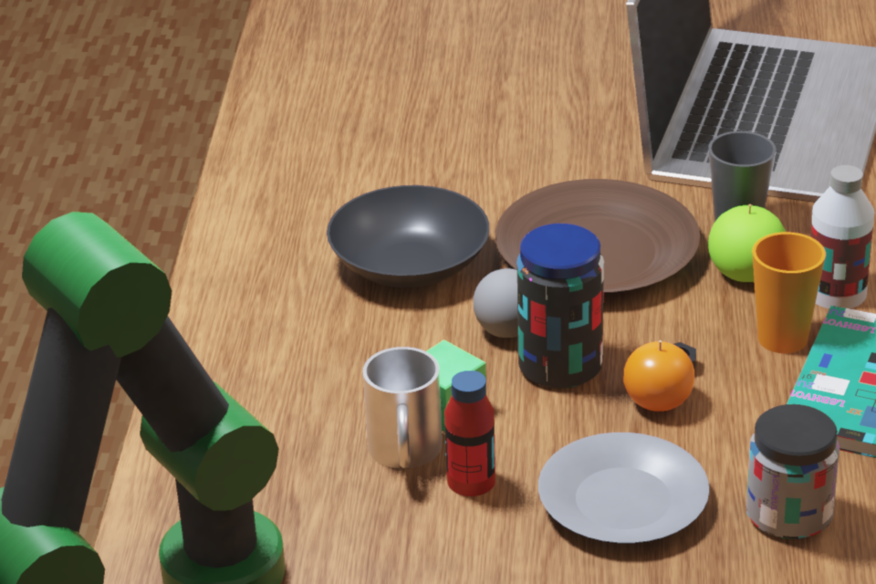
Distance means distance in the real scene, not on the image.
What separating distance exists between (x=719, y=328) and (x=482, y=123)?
0.455m

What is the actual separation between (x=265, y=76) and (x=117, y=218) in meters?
1.391

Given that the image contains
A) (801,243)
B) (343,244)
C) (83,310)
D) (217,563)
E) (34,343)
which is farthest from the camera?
(34,343)

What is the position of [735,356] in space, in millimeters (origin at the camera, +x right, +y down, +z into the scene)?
(284, 61, 2163)

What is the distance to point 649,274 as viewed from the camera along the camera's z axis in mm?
2264

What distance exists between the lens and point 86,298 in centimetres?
164.6

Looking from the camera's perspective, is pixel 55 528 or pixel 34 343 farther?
pixel 34 343

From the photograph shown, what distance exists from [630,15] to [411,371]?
0.489 m

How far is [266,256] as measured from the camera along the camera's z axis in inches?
91.55

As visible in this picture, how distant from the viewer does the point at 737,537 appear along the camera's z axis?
1951 mm

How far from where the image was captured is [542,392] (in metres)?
2.126

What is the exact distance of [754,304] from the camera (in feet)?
7.320

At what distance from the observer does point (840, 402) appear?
207.4 centimetres

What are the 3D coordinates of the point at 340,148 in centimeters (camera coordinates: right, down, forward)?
(-10.7, -15.8, 249.5)

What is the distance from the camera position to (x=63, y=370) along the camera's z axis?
1668mm

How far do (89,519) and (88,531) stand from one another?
2.6 cm

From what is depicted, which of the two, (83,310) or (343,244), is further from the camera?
(343,244)

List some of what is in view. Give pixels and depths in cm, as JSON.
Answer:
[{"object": "jar", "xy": [792, 471], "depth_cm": 190.0}, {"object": "mug", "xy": [402, 407], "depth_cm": 199.1}]
